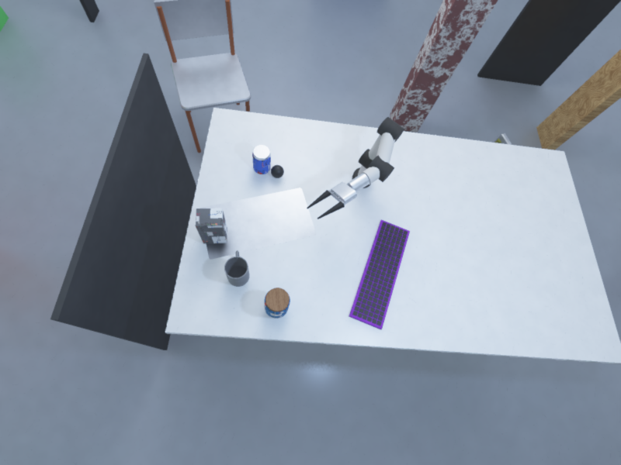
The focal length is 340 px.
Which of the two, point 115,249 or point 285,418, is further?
point 285,418

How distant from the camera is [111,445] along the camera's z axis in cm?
176.7

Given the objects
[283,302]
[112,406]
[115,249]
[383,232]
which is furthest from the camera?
[112,406]

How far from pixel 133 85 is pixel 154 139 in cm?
25.2

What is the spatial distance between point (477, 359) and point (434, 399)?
0.394 metres

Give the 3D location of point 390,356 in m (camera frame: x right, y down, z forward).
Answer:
(0.489, 0.766, 2.105)

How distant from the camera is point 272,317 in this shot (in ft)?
4.039

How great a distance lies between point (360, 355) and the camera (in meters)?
2.088

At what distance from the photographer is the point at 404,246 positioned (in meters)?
1.405

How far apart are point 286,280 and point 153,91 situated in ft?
3.166

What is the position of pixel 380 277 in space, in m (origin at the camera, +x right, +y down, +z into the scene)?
(0.274, 0.177, 1.337)

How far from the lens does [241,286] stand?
4.187 ft

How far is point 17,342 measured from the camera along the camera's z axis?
189.7cm

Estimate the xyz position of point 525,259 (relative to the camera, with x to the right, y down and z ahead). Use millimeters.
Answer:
(918, 115, 1465)

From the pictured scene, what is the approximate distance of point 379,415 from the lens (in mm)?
1971

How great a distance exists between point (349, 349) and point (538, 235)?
1.189 meters

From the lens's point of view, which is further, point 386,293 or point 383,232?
point 383,232

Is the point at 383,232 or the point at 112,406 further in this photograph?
the point at 112,406

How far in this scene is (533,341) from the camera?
4.354 ft

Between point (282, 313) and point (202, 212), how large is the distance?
443 mm

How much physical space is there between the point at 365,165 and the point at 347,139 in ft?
0.935

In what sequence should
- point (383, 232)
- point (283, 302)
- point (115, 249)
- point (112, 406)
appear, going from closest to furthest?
1. point (283, 302)
2. point (115, 249)
3. point (383, 232)
4. point (112, 406)

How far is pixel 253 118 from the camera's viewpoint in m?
1.588
